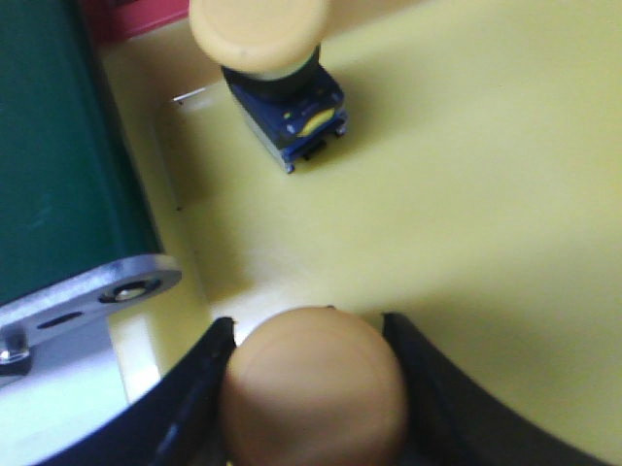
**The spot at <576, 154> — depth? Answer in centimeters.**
18.9

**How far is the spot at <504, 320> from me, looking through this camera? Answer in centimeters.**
17.5

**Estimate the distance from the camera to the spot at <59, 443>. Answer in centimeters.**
17.7

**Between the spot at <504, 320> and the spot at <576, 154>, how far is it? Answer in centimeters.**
7.2

